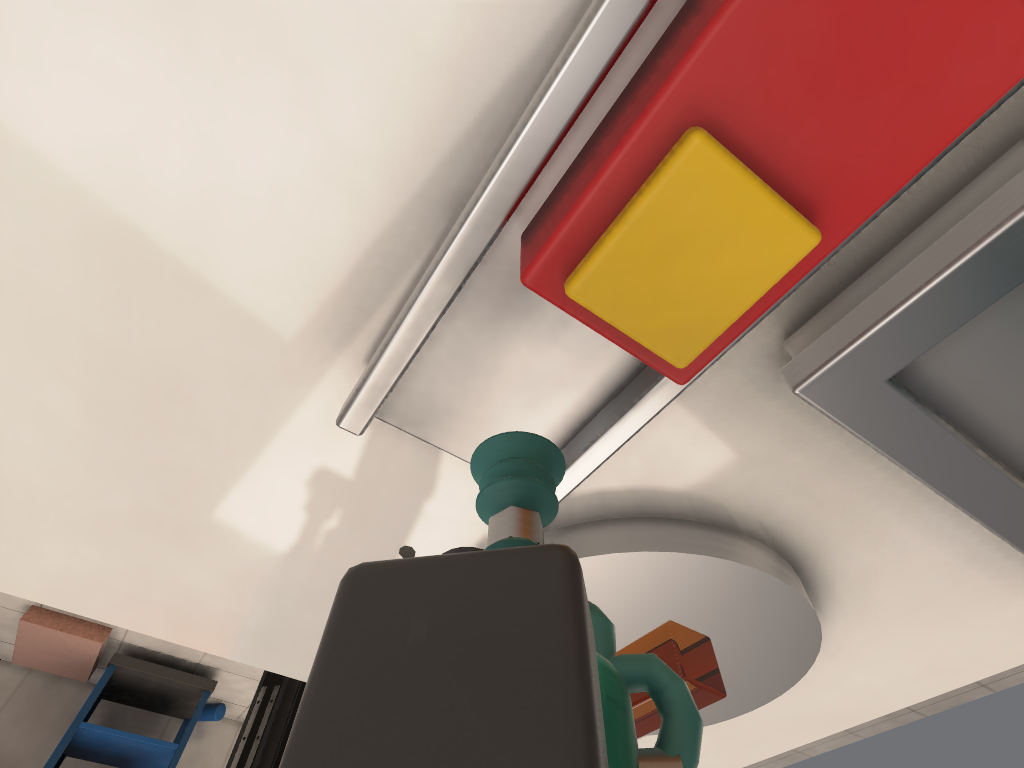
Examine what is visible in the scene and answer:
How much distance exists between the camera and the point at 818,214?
104mm

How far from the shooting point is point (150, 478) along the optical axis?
0.220 metres

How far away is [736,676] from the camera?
0.897 ft

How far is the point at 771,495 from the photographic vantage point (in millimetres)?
217

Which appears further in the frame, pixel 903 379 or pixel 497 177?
pixel 903 379

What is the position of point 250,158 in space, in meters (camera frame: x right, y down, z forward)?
(-0.073, -0.063, 0.142)

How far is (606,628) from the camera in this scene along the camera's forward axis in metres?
0.093

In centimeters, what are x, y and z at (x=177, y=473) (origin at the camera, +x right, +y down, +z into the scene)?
(-14.2, 3.8, 21.7)

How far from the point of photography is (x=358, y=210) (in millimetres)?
150

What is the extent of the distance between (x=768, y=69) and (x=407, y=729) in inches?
4.41

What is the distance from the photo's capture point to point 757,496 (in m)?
0.217

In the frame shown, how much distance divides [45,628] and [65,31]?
2.579m

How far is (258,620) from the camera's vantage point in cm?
28.6

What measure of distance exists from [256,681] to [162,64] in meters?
2.709

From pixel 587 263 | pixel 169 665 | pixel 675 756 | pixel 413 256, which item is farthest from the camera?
pixel 169 665

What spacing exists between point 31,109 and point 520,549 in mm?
175

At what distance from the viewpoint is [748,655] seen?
0.260m

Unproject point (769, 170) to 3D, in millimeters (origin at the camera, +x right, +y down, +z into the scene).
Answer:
(50, -42, 100)

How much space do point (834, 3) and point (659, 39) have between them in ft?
0.117

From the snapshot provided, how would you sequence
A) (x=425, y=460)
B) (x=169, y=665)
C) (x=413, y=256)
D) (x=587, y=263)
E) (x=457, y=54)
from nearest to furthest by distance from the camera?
(x=587, y=263) → (x=457, y=54) → (x=413, y=256) → (x=425, y=460) → (x=169, y=665)

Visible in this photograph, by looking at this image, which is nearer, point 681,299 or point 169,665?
point 681,299

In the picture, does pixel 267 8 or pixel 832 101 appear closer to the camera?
pixel 832 101

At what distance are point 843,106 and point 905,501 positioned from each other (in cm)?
19.2
